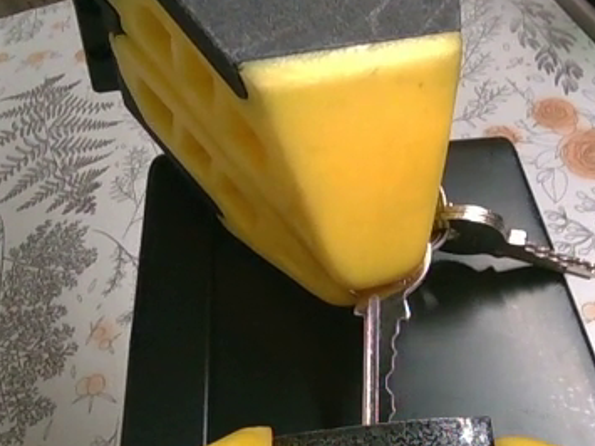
the thin metal key at (369, 357) depth estimate ... 10.2 cm
range point (444, 143) to point (94, 371) ... 29.1 cm
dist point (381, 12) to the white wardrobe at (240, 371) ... not in this picture
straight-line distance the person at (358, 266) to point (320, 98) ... not visible
